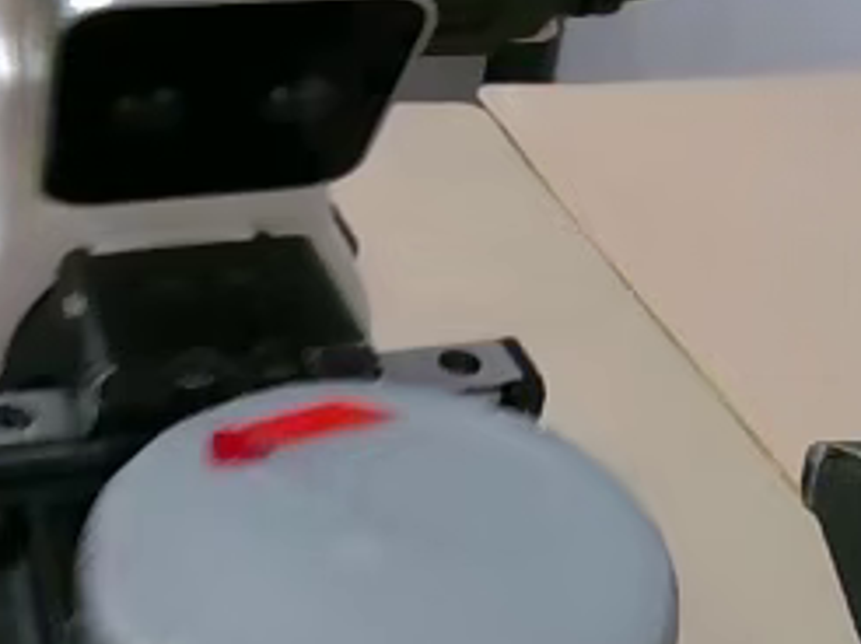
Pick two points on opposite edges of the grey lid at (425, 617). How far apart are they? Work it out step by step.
Actual span ≈ 4.4 cm
Endpoints: (85, 617), (673, 617)
Apparent span = 673 - 85 = 588 px
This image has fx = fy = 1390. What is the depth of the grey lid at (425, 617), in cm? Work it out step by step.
Depth = focal length * actual span / apparent span = 1390 * 4.4 / 588 = 10.4 cm
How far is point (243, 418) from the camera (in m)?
0.128
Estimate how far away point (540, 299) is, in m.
0.560
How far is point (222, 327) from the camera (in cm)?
17.0
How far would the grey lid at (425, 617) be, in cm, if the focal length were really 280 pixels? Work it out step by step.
Depth = focal length * actual span / apparent span = 280 * 4.4 / 588 = 2.1 cm
